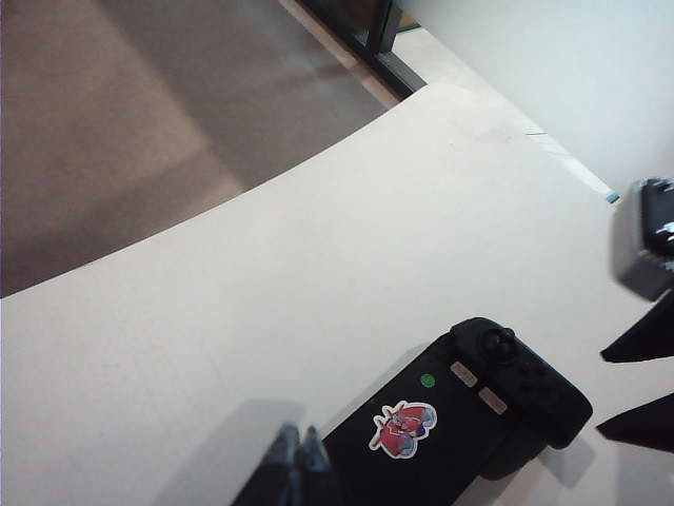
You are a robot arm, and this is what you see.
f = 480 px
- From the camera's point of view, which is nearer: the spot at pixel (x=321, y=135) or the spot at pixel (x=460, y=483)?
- The spot at pixel (x=460, y=483).
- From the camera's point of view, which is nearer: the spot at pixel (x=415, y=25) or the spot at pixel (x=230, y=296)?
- The spot at pixel (x=230, y=296).
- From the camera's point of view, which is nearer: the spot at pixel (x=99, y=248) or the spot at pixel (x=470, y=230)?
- The spot at pixel (x=470, y=230).
